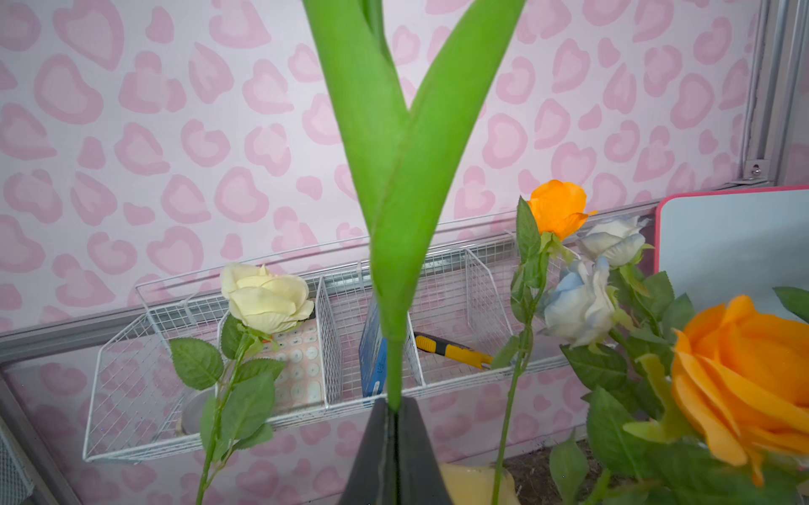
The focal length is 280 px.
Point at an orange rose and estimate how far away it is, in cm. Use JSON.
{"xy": [557, 202], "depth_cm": 28.3}
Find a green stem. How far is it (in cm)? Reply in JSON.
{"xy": [602, 485], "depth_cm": 17.7}
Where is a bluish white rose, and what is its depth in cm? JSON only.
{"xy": [579, 309], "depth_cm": 21.7}
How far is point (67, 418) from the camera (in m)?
0.44
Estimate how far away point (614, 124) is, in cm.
41.9
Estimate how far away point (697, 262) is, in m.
0.39
